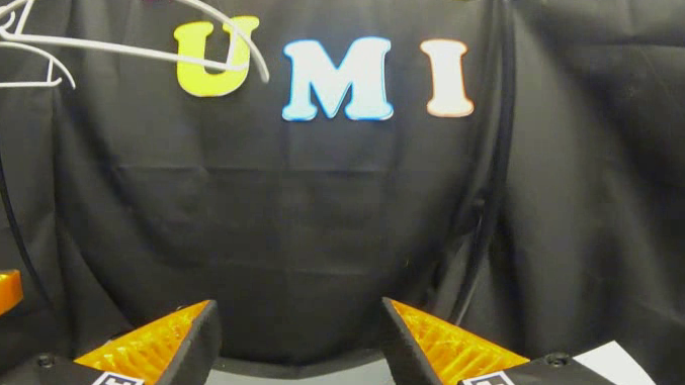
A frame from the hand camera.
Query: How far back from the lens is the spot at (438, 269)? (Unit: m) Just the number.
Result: 1.166
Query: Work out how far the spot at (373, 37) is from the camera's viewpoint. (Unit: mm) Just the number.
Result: 921
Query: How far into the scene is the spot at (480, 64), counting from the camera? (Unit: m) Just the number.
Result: 0.970
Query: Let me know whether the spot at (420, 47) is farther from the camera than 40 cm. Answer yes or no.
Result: yes
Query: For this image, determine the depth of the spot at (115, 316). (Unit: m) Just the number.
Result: 1.049
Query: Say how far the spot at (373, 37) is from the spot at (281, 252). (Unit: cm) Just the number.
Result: 85.0
